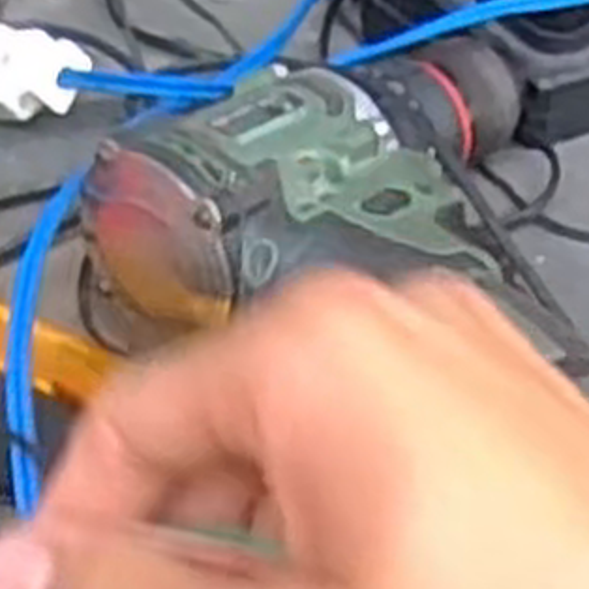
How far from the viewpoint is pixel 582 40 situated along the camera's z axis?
0.489m

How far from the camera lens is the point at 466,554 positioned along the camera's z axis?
209 mm

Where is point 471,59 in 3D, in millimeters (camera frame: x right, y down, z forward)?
(55, -74, 462)

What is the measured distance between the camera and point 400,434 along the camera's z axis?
216 millimetres

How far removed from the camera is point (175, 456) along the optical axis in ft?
0.837

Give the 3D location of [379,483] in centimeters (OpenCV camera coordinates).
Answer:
(1.2, 2.7, 21.6)

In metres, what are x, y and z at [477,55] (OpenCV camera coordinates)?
(0.058, -0.075, 0.464)

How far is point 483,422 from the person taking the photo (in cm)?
21.8

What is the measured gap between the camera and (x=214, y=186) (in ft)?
1.241

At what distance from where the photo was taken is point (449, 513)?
0.211 meters

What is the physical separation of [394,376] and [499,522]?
0.091ft

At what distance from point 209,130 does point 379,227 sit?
0.170ft

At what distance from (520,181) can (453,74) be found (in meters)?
0.044

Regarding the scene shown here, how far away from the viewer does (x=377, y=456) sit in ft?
0.712

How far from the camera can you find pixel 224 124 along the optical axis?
0.398 metres
